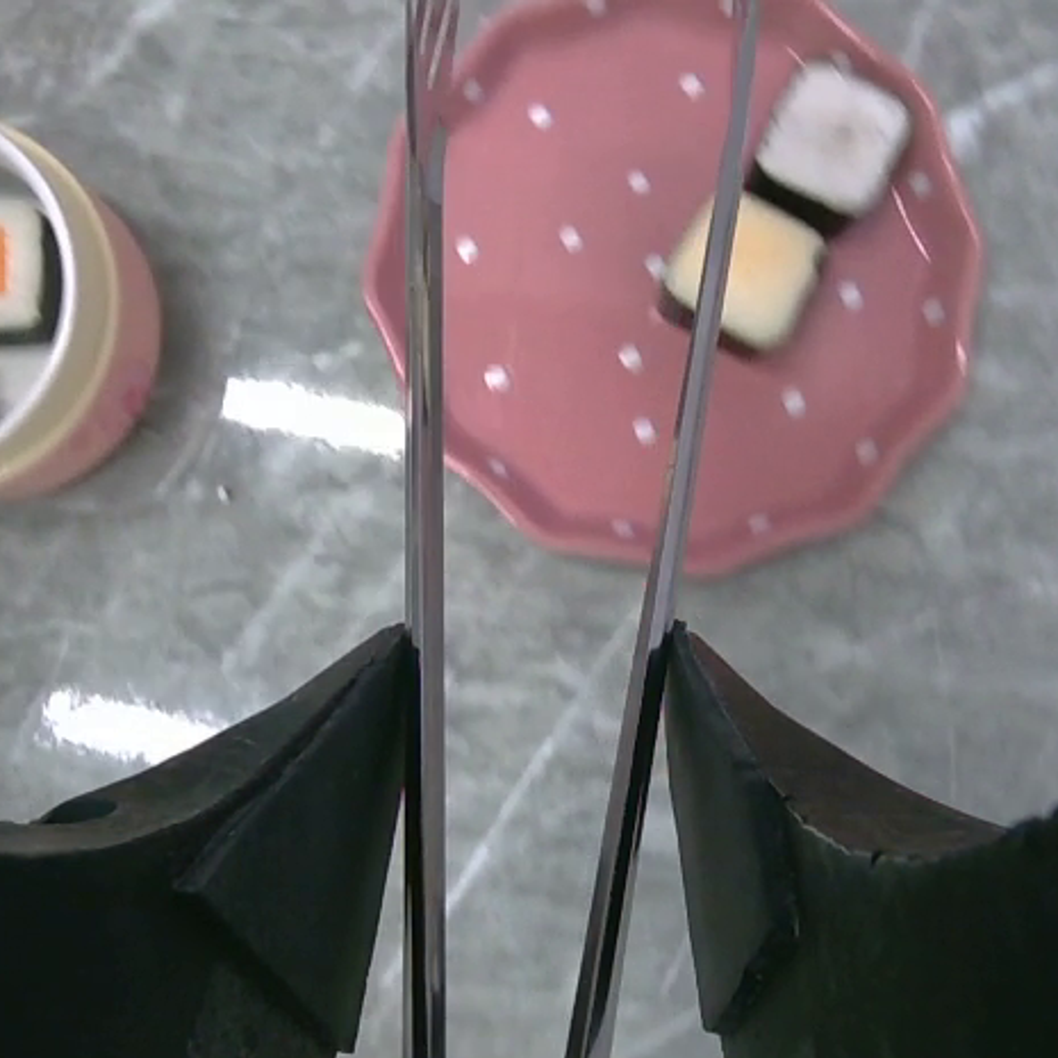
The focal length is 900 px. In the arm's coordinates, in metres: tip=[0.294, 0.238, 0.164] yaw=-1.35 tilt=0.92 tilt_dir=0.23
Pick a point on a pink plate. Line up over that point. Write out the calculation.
Pink plate: at (554, 390)
Where the gripper would land: (564, 616)
Error right in the image ≈ -0.003 m
Error up in the image ≈ 0.075 m
Image right, in the arm's axes = (cos(yaw), sin(yaw)) = (cos(-1.35), sin(-1.35)) = (0.219, -0.976)
Image up, in the arm's axes = (-sin(yaw), cos(yaw)) = (0.976, 0.219)
Move = error right × image right + error up × image up = -0.003 × (0.219, -0.976) + 0.075 × (0.976, 0.219) = (0.073, 0.019) m
Goal = tip + move = (0.294, 0.238) + (0.073, 0.019) = (0.367, 0.257) m
Length of the move = √(0.073² + 0.019²) = 0.075 m
Lined up before the move (within 0.02 m)? 0.075 ≥ 0.02, so no
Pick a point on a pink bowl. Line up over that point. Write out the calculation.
Pink bowl: at (94, 342)
Where the gripper would land: (564, 616)
Error right in the image ≈ -0.134 m
Error up in the image ≈ 0.080 m
Image right, in the arm's axes = (cos(yaw), sin(yaw)) = (cos(-1.35), sin(-1.35)) = (0.219, -0.976)
Image up, in the arm's axes = (-sin(yaw), cos(yaw)) = (0.976, 0.219)
Move = error right × image right + error up × image up = -0.134 × (0.219, -0.976) + 0.080 × (0.976, 0.219) = (0.049, 0.148) m
Goal = tip + move = (0.294, 0.238) + (0.049, 0.148) = (0.343, 0.386) m
Length of the move = √(0.049² + 0.148²) = 0.156 m
Lined up before the move (within 0.02 m)? 0.156 ≥ 0.02, so no
